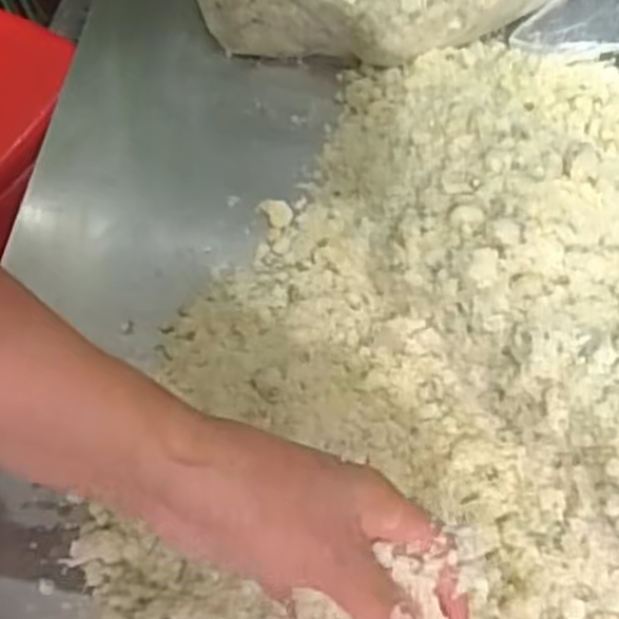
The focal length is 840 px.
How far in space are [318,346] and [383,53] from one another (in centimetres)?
24.6

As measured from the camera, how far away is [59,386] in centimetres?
33.5

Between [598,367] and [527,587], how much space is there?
0.127 meters

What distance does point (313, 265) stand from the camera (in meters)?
0.611

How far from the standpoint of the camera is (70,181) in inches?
26.14

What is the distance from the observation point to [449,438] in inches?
21.80

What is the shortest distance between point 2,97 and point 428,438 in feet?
2.718

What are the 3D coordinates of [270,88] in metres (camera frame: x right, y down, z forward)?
(-0.034, -0.188, 0.693)

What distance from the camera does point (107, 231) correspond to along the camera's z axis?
0.647 meters

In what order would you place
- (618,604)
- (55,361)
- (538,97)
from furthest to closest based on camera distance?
(538,97)
(618,604)
(55,361)

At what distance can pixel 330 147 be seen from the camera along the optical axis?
652 millimetres

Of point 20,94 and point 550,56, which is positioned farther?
point 20,94

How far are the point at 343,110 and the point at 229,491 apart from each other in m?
0.398

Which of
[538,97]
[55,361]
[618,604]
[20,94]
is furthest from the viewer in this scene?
[20,94]

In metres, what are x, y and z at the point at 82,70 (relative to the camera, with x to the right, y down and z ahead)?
(-0.196, -0.206, 0.701)

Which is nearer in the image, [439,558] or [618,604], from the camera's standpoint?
[439,558]

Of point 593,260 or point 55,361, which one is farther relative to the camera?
point 593,260

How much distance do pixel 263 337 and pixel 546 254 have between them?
0.191 meters

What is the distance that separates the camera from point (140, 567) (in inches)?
20.99

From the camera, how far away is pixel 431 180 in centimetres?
56.4

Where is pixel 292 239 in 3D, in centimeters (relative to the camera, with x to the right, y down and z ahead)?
(-1.3, -5.4, 62.5)

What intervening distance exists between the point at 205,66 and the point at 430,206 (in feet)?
0.870

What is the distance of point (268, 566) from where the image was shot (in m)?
0.363
